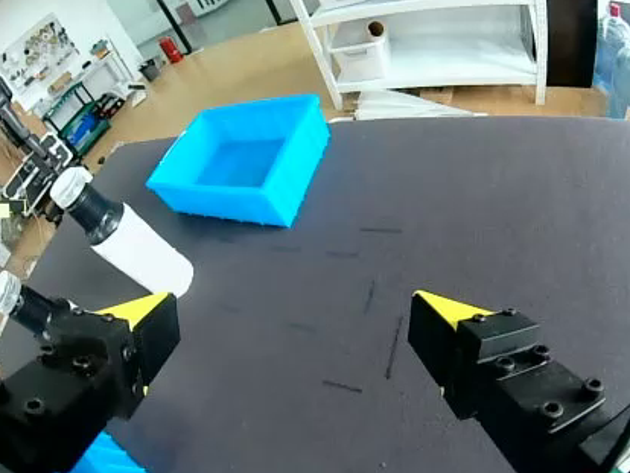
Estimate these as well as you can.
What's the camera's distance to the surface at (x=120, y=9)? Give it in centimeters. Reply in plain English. About 322.2 cm.
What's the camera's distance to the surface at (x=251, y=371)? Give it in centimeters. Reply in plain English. About 29.2 cm.
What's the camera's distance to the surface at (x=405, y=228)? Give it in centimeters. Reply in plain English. About 32.2 cm.
